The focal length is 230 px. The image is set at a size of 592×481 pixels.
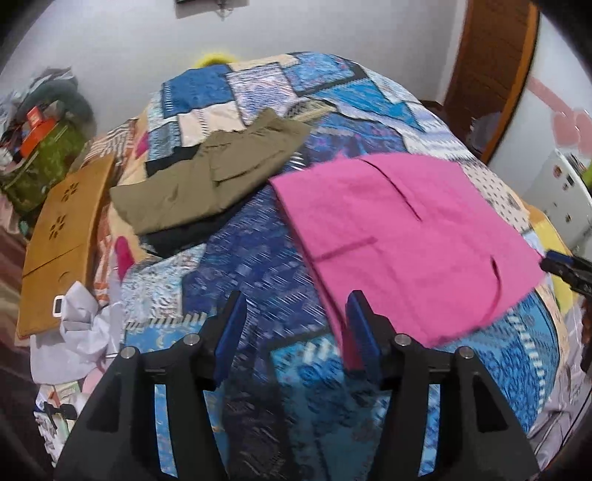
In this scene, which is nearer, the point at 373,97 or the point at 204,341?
the point at 204,341

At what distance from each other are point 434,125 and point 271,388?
627mm

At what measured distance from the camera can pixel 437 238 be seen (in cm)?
16.3

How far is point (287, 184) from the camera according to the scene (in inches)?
8.11

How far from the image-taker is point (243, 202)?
0.32 m

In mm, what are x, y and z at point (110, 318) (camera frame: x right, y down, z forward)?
(-279, 120, 238)

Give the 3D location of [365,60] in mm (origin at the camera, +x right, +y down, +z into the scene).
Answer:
(532, -1373, 1302)

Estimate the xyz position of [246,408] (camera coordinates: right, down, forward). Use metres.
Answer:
(-0.033, 0.111, 0.115)

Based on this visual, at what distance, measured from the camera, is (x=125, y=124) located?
2.054ft

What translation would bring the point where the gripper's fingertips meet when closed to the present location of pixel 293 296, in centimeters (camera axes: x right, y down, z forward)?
(-0.3, 0.8, 3.5)

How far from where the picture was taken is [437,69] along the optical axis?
4.744 ft

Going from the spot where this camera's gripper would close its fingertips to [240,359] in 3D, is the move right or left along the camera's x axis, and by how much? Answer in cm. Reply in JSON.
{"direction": "left", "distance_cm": 4.0}

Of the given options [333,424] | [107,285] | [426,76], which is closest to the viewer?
[333,424]

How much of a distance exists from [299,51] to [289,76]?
0.94m

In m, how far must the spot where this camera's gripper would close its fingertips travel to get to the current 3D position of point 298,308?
0.03

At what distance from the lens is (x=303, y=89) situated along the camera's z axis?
1.831ft

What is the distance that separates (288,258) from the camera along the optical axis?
190mm

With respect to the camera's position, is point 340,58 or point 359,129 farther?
point 340,58

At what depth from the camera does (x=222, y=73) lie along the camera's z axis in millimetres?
537

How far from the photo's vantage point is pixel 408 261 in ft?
0.49

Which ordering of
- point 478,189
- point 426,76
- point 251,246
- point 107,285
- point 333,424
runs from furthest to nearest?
point 426,76 → point 478,189 → point 107,285 → point 251,246 → point 333,424

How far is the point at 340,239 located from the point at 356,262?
0.070 feet

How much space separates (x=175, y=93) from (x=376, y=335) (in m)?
0.72

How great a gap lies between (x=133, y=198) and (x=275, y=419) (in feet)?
1.21

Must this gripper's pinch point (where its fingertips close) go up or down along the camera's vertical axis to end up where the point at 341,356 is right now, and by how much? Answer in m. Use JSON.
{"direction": "down", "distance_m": 0.039}

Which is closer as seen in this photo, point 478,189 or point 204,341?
point 204,341

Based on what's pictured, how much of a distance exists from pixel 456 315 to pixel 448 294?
0.02m
